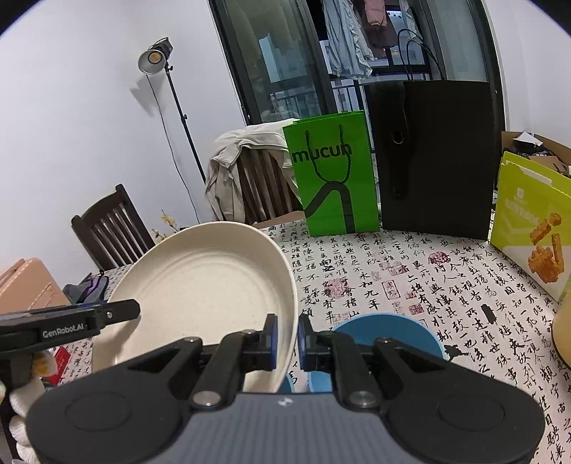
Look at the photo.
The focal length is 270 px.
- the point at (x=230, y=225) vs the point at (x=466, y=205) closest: the point at (x=230, y=225)
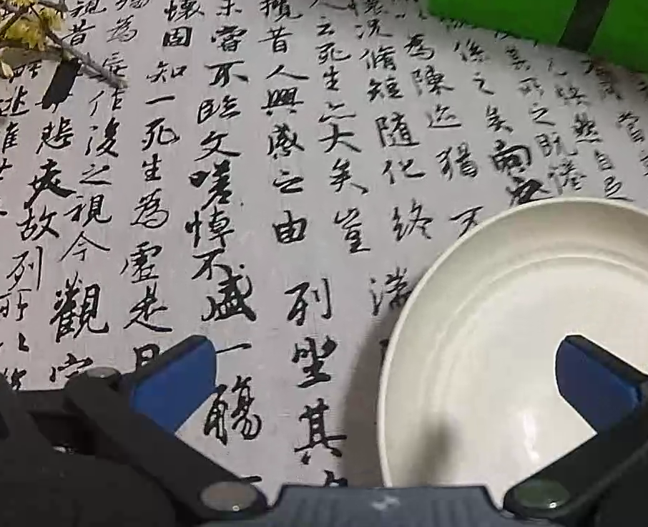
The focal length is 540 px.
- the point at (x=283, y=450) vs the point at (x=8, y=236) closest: the point at (x=283, y=450)
